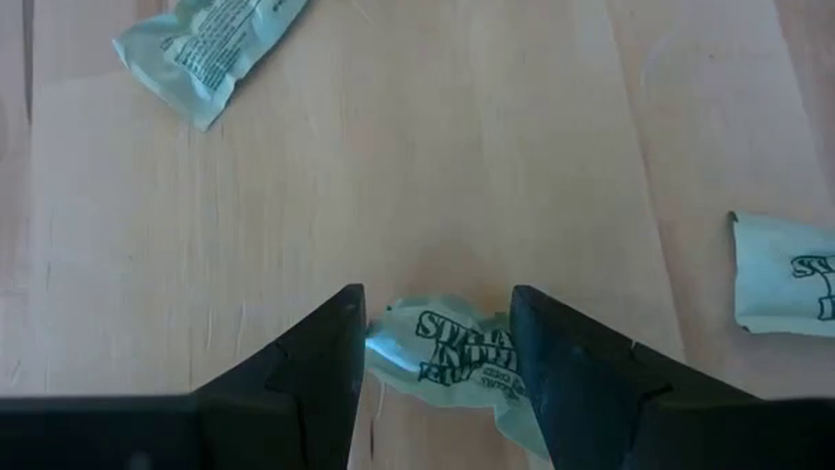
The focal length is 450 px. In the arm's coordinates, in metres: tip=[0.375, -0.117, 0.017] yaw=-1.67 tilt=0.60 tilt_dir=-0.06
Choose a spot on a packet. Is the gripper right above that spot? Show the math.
Packet: pixel (452, 364)
Spot straight below the gripper: (440, 304)
Gap right in the image ~ 0.002 m
Gap up in the image ~ -0.014 m
Image right, in the arm's axes = (cos(yaw), sin(yaw)) = (cos(-1.67), sin(-1.67)) = (-0.099, -0.995)
Image up, in the arm's axes = (-sin(yaw), cos(yaw)) = (0.995, -0.099)
Move = gap right * image right + gap up * image up = 0.002 * (-0.099, -0.995) + (-0.014) * (0.995, -0.099) = (-0.014, -0.001) m
Goal = tip + move = (0.375, -0.117) + (-0.014, -0.001) = (0.361, -0.118) m
Length of the move = sqrt((-0.014)**2 + (-0.001)**2) = 0.014 m
Lined up (within 0.02 m)? 0.014 < 0.02, so yes
